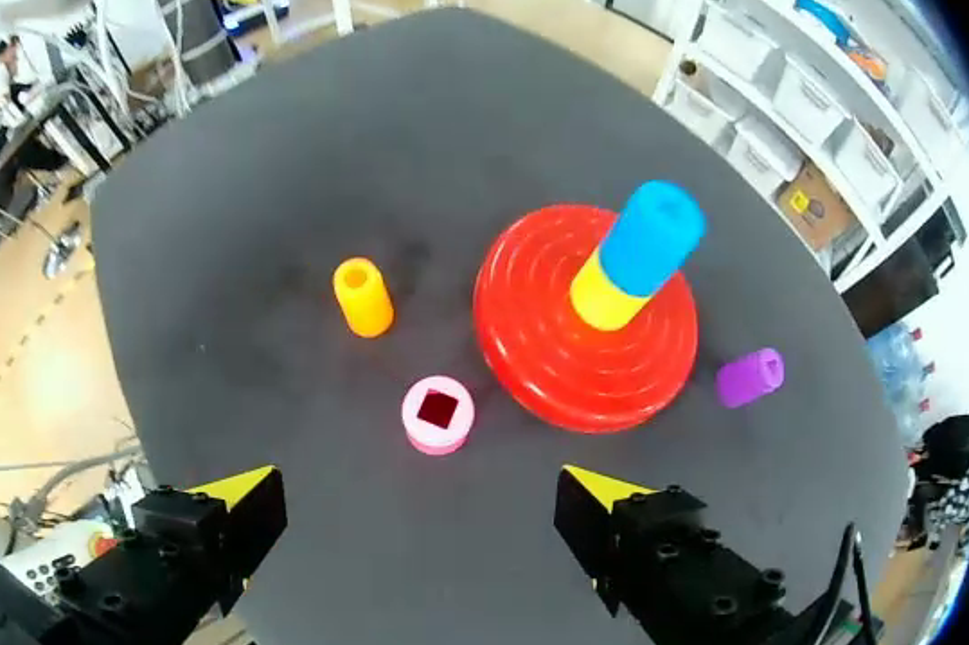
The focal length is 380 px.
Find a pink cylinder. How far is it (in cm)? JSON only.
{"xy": [437, 405], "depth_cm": 18.6}
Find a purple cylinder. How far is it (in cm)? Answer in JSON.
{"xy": [745, 379], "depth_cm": 20.7}
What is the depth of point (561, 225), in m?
0.26
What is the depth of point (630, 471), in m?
0.22
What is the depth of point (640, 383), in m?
0.22
